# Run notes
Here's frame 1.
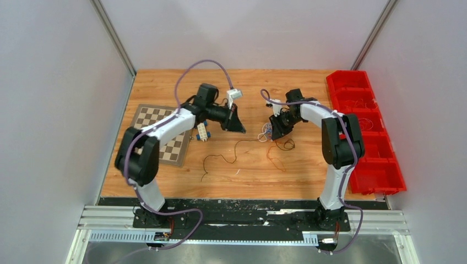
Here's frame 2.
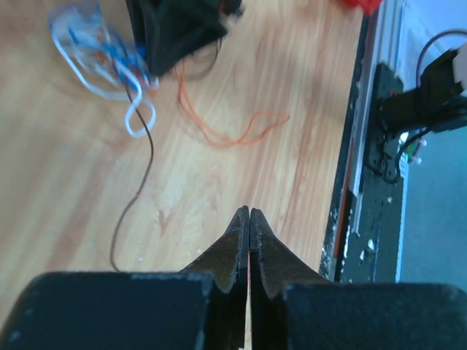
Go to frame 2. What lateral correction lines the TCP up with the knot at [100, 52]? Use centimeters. Left: 12.1 centimetres
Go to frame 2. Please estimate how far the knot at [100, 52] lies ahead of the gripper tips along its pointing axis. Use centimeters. 15.7 centimetres
